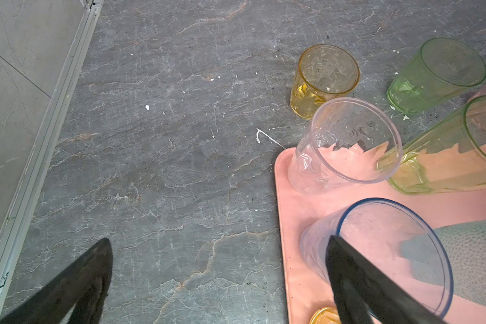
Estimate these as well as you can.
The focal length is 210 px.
Relative to the end effector, the salmon-pink tray at (442, 209) falls on the right.
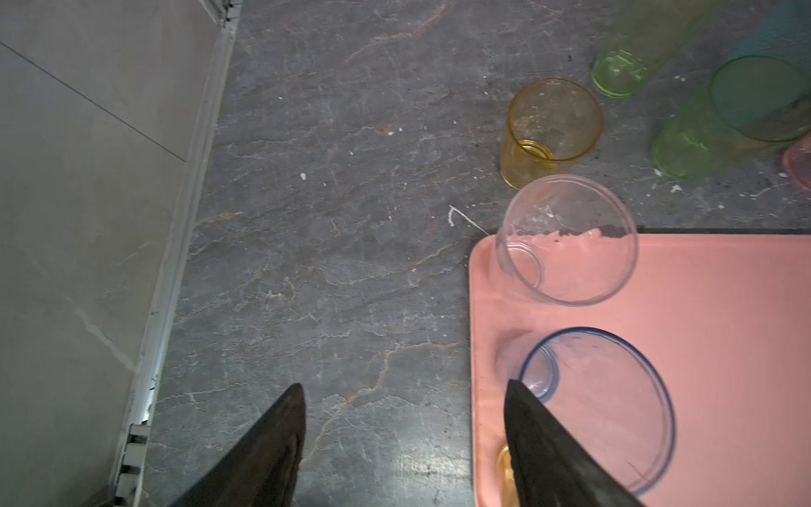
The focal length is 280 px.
Relative to the end effector, the salmon-pink tray at (711, 309) falls on the right.
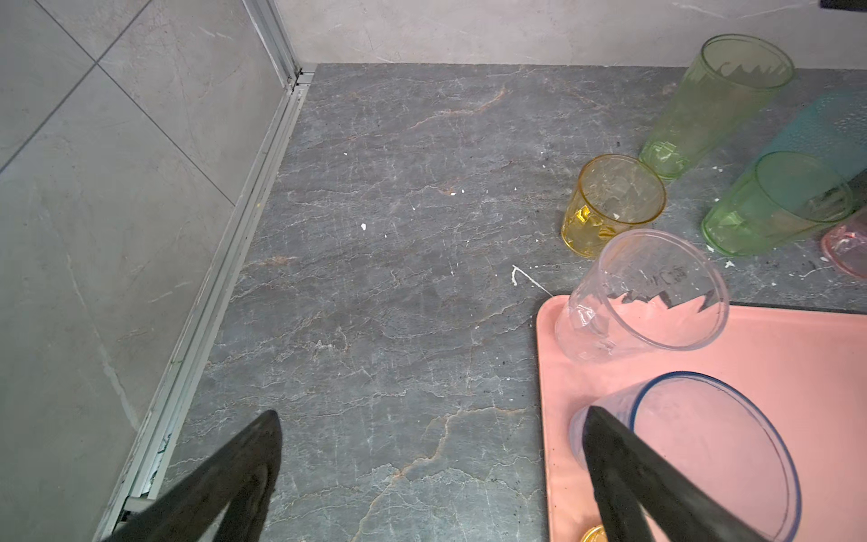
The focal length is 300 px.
Relative to the end effector, the salmon-pink tray at (790, 358) falls on the right.
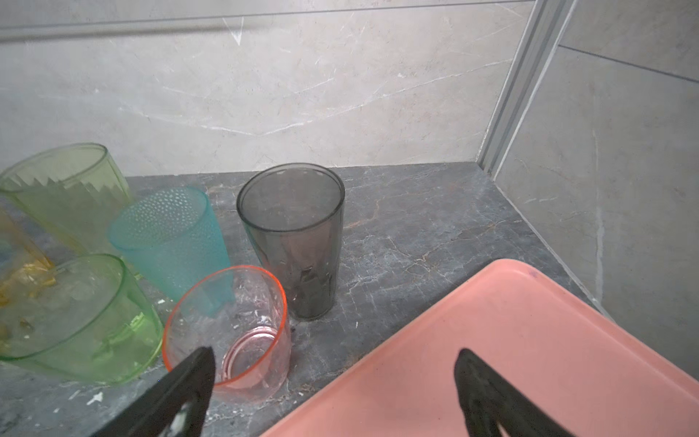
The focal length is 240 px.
Relative to the end effector, the salmon-pink tray at (593, 377) falls on the right.
